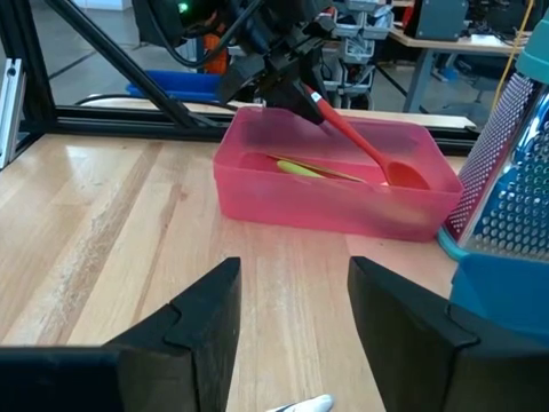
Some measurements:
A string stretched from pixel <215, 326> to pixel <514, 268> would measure 285 mm.
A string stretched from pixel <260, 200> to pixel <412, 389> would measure 323 mm.
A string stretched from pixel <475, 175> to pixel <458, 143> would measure 253 mm.
